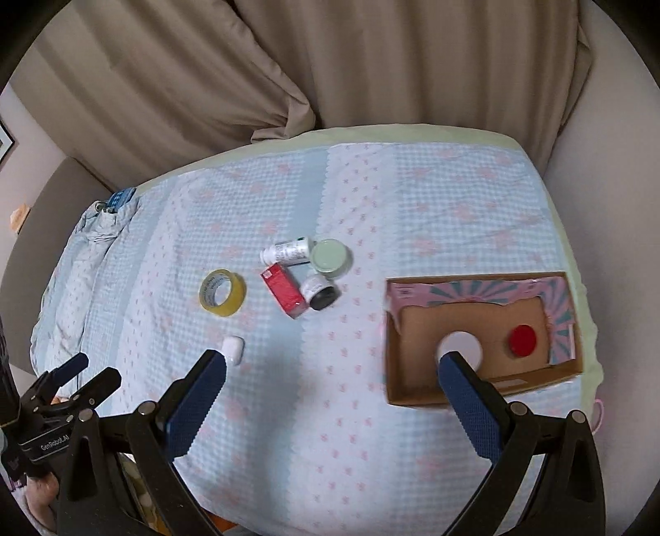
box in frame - Y
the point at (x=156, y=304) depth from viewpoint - 560 millimetres
